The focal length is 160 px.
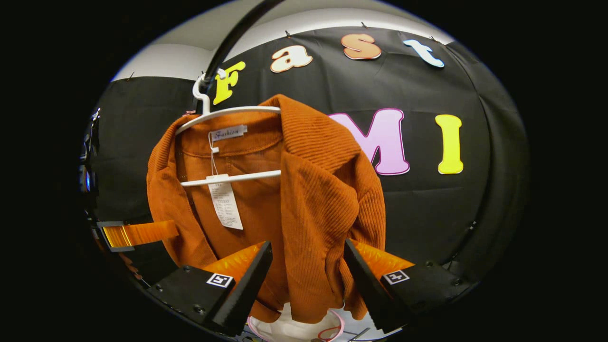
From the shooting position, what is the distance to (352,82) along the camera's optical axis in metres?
0.511

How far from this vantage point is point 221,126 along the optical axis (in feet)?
0.551

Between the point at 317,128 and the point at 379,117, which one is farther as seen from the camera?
the point at 379,117

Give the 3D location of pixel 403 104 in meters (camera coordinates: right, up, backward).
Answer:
(0.400, 0.327, -0.454)

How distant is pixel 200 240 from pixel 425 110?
32.29 inches

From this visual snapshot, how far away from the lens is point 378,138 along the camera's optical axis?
0.516m

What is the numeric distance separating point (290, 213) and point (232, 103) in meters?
0.851

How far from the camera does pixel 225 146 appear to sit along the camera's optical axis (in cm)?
17.3

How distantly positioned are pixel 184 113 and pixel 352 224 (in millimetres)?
1225

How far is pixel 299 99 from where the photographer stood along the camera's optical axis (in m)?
0.597

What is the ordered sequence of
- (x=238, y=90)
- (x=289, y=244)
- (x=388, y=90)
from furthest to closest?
(x=238, y=90) → (x=388, y=90) → (x=289, y=244)

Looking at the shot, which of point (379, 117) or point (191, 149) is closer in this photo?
point (191, 149)

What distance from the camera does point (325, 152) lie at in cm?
14.2

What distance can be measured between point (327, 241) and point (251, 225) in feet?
0.346

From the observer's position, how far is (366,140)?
1.751 ft

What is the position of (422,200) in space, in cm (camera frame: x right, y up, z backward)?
(49.1, -12.1, -48.2)

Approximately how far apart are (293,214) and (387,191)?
51.9 centimetres

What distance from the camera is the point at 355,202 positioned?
0.486 ft

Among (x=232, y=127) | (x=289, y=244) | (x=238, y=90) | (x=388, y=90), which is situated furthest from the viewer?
(x=238, y=90)

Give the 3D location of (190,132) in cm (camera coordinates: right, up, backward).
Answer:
(-16.4, 6.8, -16.1)

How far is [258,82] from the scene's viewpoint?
635mm

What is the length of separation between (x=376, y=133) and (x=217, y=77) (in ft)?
3.498

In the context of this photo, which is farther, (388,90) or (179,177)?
(388,90)
